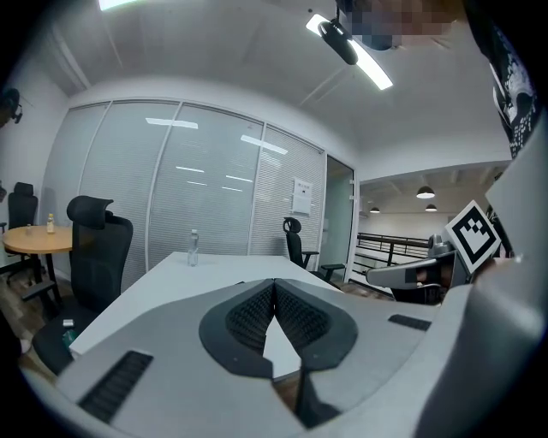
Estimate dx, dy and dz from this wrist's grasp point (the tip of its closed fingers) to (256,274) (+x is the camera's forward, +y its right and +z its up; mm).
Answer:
(650, -99, -300)

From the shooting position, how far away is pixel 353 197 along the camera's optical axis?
2.314 metres

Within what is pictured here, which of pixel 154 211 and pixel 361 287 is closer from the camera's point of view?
pixel 154 211

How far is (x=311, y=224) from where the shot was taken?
5.947 feet

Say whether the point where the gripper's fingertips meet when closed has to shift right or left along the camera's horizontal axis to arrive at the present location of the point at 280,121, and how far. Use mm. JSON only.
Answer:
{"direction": "right", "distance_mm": 128}

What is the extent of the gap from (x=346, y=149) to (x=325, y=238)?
6.003 feet

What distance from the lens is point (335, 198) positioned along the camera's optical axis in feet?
7.403

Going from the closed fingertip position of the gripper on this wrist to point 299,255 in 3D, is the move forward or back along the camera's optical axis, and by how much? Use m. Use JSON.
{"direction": "forward", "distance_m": 1.027}

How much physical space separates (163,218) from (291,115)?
2223mm

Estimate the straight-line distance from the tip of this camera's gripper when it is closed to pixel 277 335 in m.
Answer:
0.362

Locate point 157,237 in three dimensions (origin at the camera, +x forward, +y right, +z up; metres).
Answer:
(1.040, -1.142, -0.200)

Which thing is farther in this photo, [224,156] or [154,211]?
[224,156]

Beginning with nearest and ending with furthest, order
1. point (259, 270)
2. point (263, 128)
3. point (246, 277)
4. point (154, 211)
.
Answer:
point (246, 277) < point (259, 270) < point (154, 211) < point (263, 128)

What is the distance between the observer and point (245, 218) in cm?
142.3

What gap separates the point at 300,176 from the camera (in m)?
1.732

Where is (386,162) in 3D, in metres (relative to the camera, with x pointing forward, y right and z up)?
(1.830, 2.165, 1.042)

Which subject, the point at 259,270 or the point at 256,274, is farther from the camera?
the point at 259,270

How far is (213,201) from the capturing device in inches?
50.45

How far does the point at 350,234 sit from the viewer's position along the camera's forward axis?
2.276m

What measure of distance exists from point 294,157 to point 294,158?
18 mm

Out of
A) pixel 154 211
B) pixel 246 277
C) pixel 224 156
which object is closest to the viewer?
pixel 246 277

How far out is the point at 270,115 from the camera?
1551 millimetres

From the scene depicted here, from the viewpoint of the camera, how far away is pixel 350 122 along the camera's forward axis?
7.453ft

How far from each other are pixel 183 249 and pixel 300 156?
1.883 metres

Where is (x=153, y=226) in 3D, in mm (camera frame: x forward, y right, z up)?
(1027, -1172, -88)

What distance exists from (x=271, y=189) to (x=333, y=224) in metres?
1.407

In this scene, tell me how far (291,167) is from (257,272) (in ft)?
4.640
